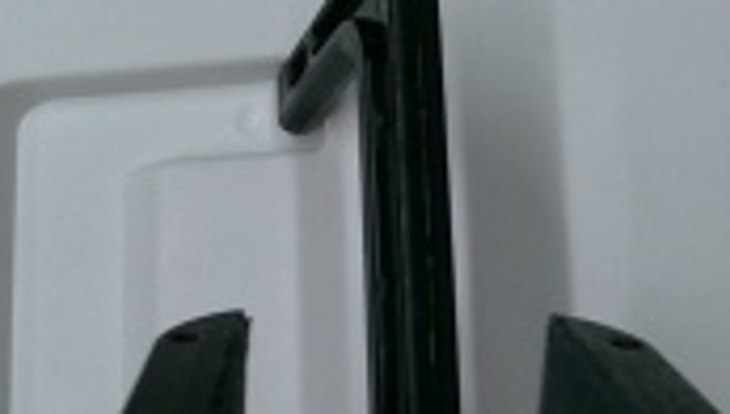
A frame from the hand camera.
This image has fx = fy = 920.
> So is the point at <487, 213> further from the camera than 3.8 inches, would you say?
Yep.
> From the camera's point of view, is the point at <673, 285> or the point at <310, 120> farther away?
I'd go with the point at <310, 120>.
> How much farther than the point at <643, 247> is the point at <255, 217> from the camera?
About 0.9 inches.
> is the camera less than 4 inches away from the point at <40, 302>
Nope.
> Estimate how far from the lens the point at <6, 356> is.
Approximately 5.8 inches.
